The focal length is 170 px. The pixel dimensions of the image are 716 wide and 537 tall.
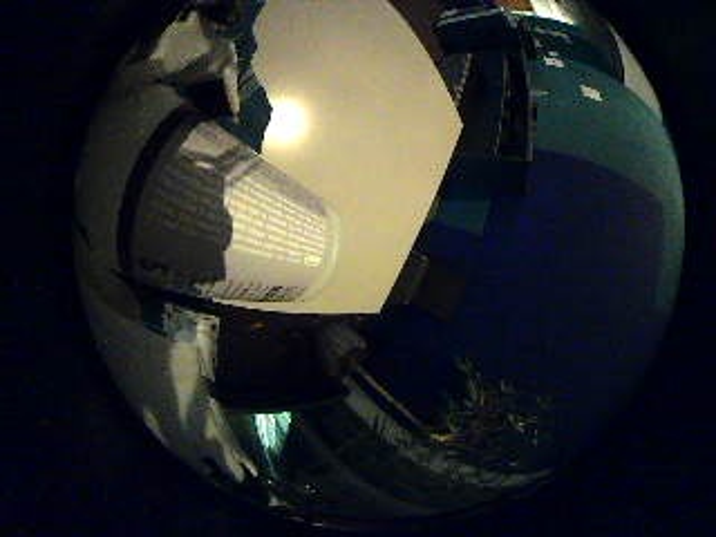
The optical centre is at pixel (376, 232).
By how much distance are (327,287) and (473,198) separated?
4.719 feet

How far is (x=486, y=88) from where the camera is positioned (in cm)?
106.8

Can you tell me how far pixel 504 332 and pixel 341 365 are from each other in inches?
53.11

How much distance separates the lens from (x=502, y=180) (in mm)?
996

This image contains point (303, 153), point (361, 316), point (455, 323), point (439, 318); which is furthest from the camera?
point (361, 316)

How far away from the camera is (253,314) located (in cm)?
101.4

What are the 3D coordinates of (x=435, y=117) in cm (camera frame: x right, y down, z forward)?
(18.5, -36.2, 49.0)

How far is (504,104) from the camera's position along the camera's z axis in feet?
3.290

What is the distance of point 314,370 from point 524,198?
235.2cm

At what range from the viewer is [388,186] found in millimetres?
425

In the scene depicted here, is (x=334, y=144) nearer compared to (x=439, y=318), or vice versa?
(x=334, y=144)

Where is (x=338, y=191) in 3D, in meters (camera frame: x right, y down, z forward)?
(-0.083, -0.069, 0.334)

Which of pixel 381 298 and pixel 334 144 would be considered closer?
pixel 334 144

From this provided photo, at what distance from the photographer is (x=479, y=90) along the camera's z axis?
1118mm

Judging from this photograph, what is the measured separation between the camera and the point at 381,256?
1.566ft

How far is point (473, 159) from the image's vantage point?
94.7cm

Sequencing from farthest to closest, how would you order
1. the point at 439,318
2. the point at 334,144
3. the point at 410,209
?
1. the point at 439,318
2. the point at 410,209
3. the point at 334,144

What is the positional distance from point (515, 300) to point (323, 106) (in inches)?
56.60

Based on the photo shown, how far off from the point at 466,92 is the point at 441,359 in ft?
7.773

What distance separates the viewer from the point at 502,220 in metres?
1.130

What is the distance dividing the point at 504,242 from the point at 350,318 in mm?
1691

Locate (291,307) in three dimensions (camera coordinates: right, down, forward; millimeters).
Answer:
(-192, 179, 318)

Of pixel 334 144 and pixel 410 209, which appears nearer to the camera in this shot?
pixel 334 144
